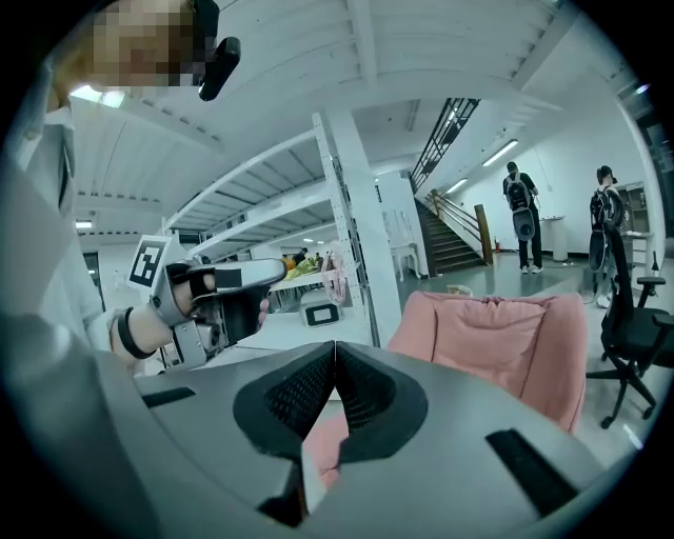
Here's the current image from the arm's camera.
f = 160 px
Operator: Is the spot at x=323, y=302 or is the spot at x=394, y=192 the farther one from the camera?
Robot: spot at x=394, y=192
Operator: What distance separates the spot at x=323, y=302 from the spot at x=420, y=321 (cm)? Just the number.
Robot: 69.5
Operator: Out of the spot at x=222, y=280 and the spot at x=364, y=200, which one is the farther away?
Robot: spot at x=364, y=200
Operator: How do the spot at x=355, y=213 and the spot at x=256, y=144 compare, which is closer to the camera?
Robot: spot at x=355, y=213
Operator: distance from camera to the spot at x=420, y=321 (cm)? Just the number.
Robot: 55.3
